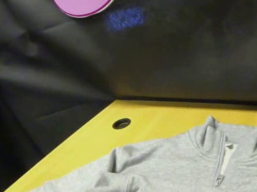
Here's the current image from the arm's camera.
When you look at this picture and think about how far things are from the camera, which would you say is nearer, the surface at column 185, row 20 or the surface at column 133, row 93? -> The surface at column 185, row 20.
When you look at this picture and think about how far things are from the camera, which would you say is nearer, the surface at column 229, row 31 or the surface at column 92, row 36? -> The surface at column 229, row 31.
When you look at this picture and think about how far things are from the camera, which would you say is nearer, the surface at column 34, row 147 or the surface at column 246, row 151? -> The surface at column 246, row 151.
Compute the depth of the surface at column 219, row 57 in camera coordinates. -> Around 17.1 in.
distance from the surface at column 34, row 147 to the surface at column 92, row 36? -> Around 24.8 in.
